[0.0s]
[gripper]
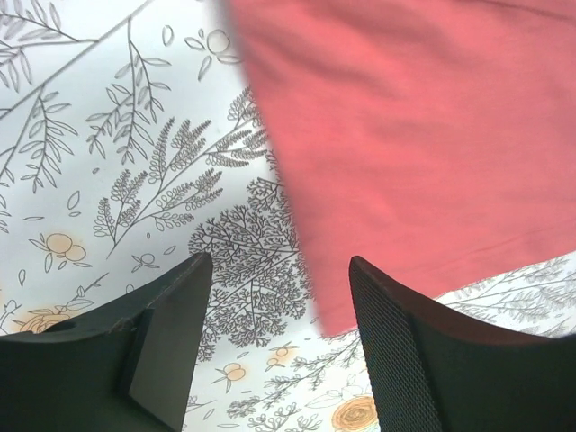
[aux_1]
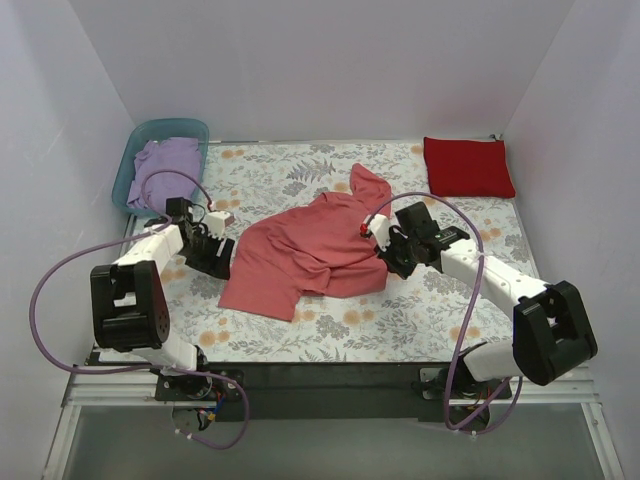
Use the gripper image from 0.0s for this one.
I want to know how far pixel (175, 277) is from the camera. approx. 112 millimeters
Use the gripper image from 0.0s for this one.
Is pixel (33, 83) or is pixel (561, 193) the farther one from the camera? pixel (561, 193)
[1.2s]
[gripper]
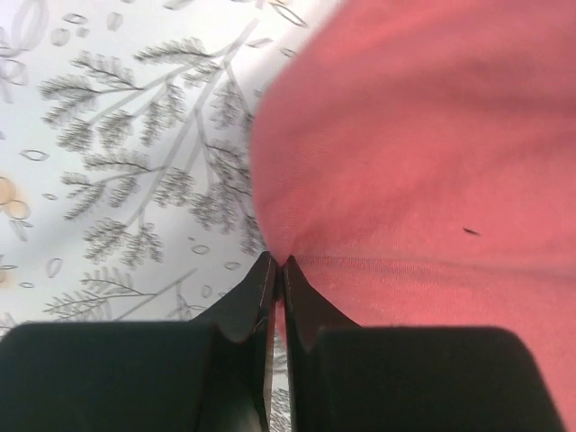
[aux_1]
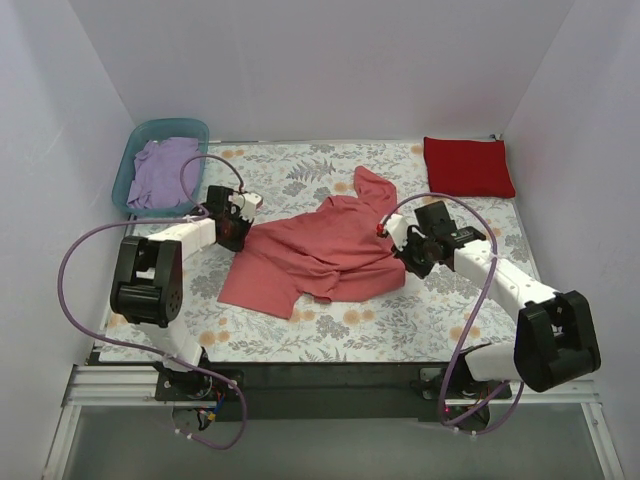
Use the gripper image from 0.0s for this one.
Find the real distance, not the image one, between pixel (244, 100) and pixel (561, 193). approx. 183 millimeters
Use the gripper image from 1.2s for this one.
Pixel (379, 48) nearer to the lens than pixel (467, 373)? no
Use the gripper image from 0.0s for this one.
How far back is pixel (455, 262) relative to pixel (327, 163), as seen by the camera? approx. 44 millimeters
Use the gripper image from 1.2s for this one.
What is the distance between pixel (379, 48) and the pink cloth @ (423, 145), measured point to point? approx. 38 millimeters
